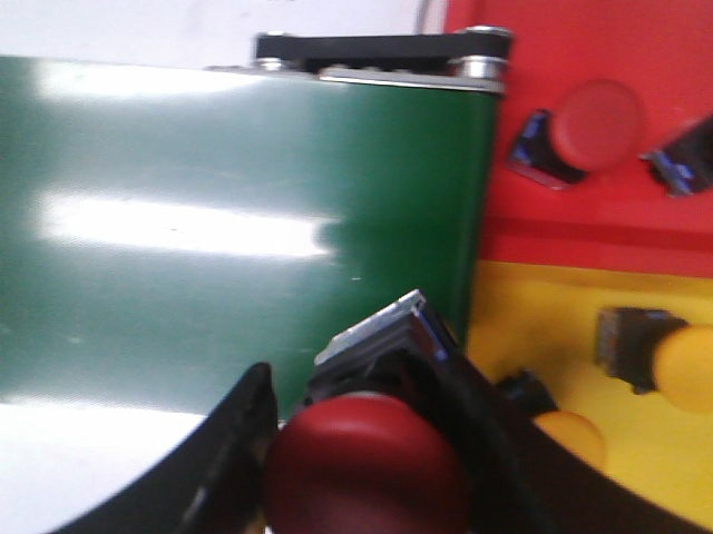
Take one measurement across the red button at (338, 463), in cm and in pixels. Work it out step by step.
Physical span ≈ 3.2 cm
Opposite edges: (267, 463), (461, 463)
Span in the image = 461 - 267 = 194 px
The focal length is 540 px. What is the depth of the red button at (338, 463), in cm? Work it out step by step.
Distance from the camera = focal length * physical span / span in the image = 540 * 3.2 / 194 = 8.9 cm
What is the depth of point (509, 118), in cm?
29.9
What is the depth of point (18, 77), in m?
0.24
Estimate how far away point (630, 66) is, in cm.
30.0
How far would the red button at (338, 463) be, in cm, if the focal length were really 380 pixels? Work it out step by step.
Distance from the camera = focal length * physical span / span in the image = 380 * 3.2 / 194 = 6.3 cm
